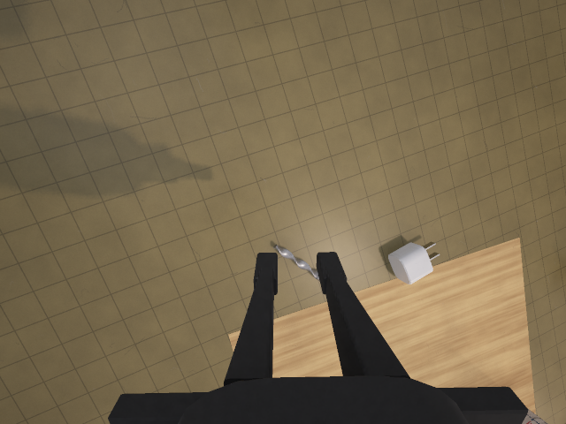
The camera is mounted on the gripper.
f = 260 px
What's the z-distance of the surface at [467, 211] from the camera (cm)?

The surface at [467, 211] appears at a camera distance of 28.6 cm.

Depth reading at the charger at [412, 261] (cm)?

The charger at [412, 261] appears at a camera distance of 24.7 cm.

Estimate the true distance between the surface at [81, 385] and the charger at [412, 261]. Report lengths in cm.

Straight-line distance, the surface at [81, 385] to the charger at [412, 261]: 31.7 cm.

What's the depth to the surface at [125, 45] (cm)?

The surface at [125, 45] is at a depth of 20.3 cm.

Of the surface at [508, 382] and the surface at [81, 385], which has the smaller depth?

Of the surface at [508, 382] and the surface at [81, 385], the camera is closer to the surface at [81, 385].

Judging from the image, how far is the surface at [508, 382] from the surface at [113, 55] (cm)?

The surface at [508, 382] and the surface at [113, 55] are 55.2 cm apart.

Tell me how far it is between the surface at [125, 45] and the surface at [191, 251]. Report lengths in cm.

Taking depth into account, the surface at [125, 45] and the surface at [191, 251] are 17.4 cm apart.

